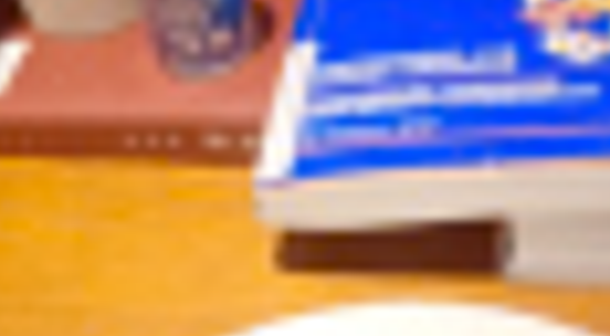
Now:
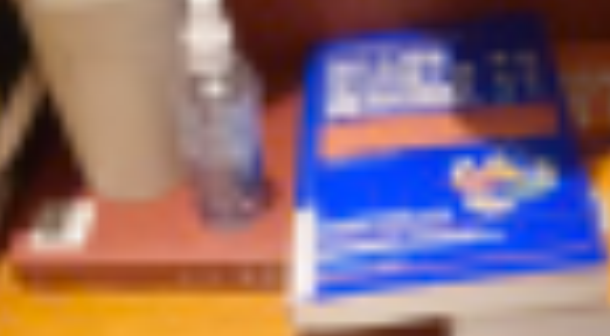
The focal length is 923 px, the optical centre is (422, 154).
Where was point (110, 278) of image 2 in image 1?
[36, 140]
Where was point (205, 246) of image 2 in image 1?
[162, 98]
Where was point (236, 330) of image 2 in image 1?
[194, 220]
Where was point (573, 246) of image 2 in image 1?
out of view
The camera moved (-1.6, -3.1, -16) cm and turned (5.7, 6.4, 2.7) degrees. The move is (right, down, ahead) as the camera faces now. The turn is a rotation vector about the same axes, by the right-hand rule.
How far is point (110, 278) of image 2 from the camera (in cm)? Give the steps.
In image 1: (36, 140)
Lens distortion: too large to triangulate
Estimated depth ≈ 47.3 cm
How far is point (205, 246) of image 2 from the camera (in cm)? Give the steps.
In image 1: (162, 98)
Lens distortion: too large to triangulate
Estimated depth ≈ 47.0 cm
